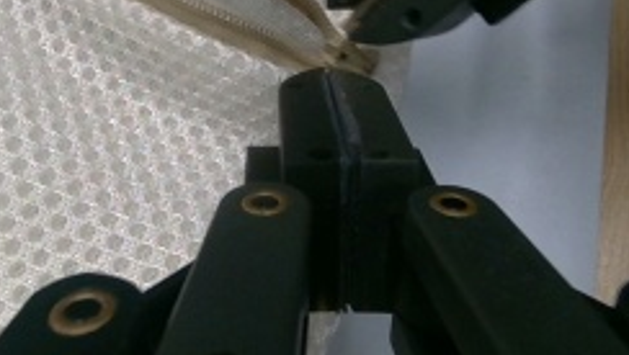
Input: At what distance from the camera does the surface at (359, 60) appear?
1. 4.9 centimetres
2. 10.8 centimetres
Output: 2.
Input: what is distance of the surface at (9, 176) to the camera
1. 1.2 centimetres
2. 2.4 centimetres
3. 4.7 centimetres
4. 9.3 centimetres
Output: 4.
Input: What's the depth to the surface at (578, 217)?
1. 33.8 centimetres
2. 7.0 centimetres
3. 11.9 centimetres
4. 20.0 centimetres
Output: 3.
Input: At what distance from the camera does the surface at (470, 160) appear?
1. 19.2 centimetres
2. 11.9 centimetres
3. 7.3 centimetres
Output: 2.
Input: Who's closer to the camera, the surface at (76, 104) or the surface at (627, 47)?
1. the surface at (627, 47)
2. the surface at (76, 104)
Output: 2.
Input: Give me the range from the camera to the surface at (171, 237).
1. 17.1 centimetres
2. 9.5 centimetres
Output: 2.
Input: How far from the surface at (76, 104) is the surface at (171, 237)?
1. 3.1 centimetres
2. 1.5 centimetres
Output: 1.
